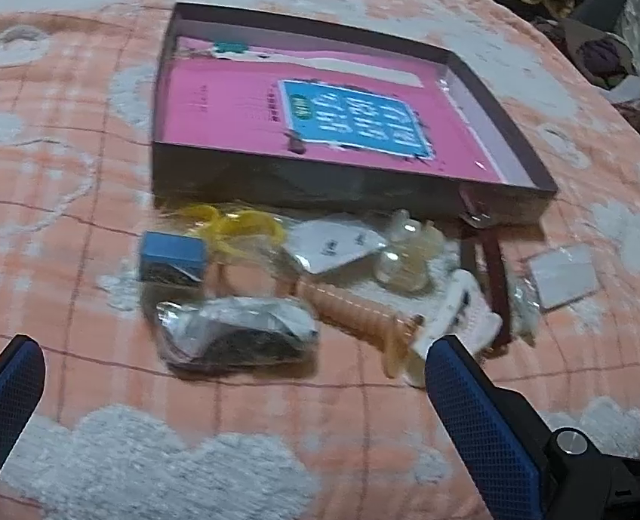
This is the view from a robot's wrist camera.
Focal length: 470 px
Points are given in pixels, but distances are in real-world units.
**Question:** What is the direct line distance between the spot at (x=279, y=234) and the spot at (x=115, y=143)?
**Answer:** About 138 mm, straight-line.

**Question:** Is the spot at (x=380, y=467) farther from the camera than the spot at (x=568, y=336), or is it the other way around?
**Answer:** The spot at (x=568, y=336) is the more distant one.

**Question:** Which one is more in the foreground, the spot at (x=115, y=143) or the spot at (x=279, y=234)?
**Answer:** The spot at (x=279, y=234).

**Question:** i need the depth for the spot at (x=210, y=245)
**Answer:** I'd estimate 249 mm.

**Question:** Please tell me the depth of the spot at (x=395, y=126) as seen from the camera.
**Answer:** That's 384 mm.

